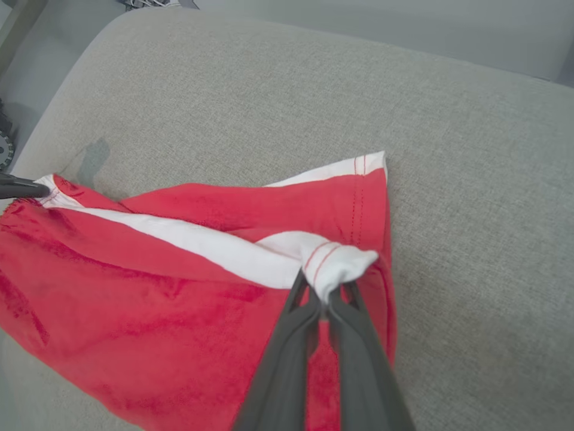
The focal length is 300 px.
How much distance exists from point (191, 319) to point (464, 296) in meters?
0.162

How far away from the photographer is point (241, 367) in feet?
0.550

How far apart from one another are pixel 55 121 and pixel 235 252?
0.433 metres

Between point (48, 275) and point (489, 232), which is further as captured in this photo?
point (48, 275)

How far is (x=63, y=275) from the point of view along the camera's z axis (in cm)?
24.9

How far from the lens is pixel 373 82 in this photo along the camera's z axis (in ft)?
0.765

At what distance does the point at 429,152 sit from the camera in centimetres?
19.4

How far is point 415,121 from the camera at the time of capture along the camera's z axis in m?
0.206

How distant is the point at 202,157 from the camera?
0.275 metres

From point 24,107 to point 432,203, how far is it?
1.933 m

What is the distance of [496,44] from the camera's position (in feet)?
1.307

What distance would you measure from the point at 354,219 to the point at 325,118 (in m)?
0.108

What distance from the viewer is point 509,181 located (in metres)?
0.166

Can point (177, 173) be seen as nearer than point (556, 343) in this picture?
No

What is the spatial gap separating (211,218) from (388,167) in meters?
0.129

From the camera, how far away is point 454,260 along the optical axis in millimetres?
163

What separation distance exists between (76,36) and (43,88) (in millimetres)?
285

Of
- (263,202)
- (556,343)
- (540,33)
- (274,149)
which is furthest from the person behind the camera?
(540,33)

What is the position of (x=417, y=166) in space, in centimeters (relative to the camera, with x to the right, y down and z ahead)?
(8.8, -3.3, 19.3)

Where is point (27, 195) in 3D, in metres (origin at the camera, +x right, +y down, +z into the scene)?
(-0.222, -0.017, 0.273)

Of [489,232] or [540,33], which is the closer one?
[489,232]

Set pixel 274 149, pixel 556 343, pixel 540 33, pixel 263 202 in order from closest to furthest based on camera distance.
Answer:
pixel 556 343
pixel 263 202
pixel 274 149
pixel 540 33

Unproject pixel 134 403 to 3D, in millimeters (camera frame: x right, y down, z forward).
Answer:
(-94, 116, 191)
